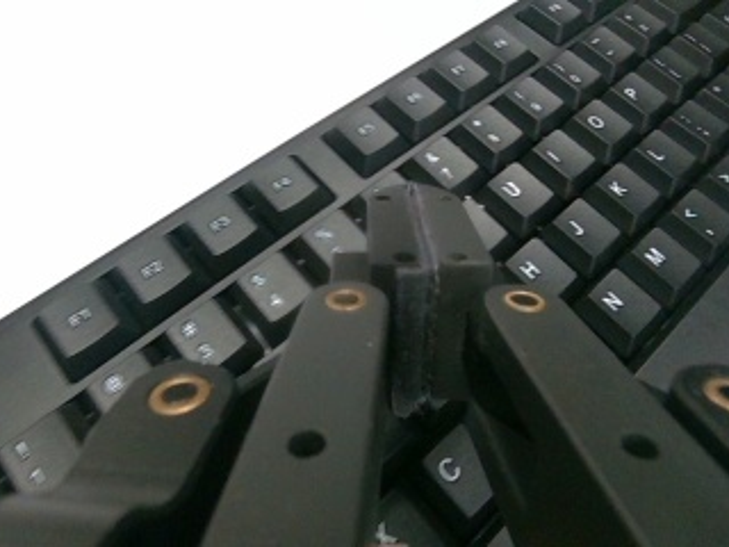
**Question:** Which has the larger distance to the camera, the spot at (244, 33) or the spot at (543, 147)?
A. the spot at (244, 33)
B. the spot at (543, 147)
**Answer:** A

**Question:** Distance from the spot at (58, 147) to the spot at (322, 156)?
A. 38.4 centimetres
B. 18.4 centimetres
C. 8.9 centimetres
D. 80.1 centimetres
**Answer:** C

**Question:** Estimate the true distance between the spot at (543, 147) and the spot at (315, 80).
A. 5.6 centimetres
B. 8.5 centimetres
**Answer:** B

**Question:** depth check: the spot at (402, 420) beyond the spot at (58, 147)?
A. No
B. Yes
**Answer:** A

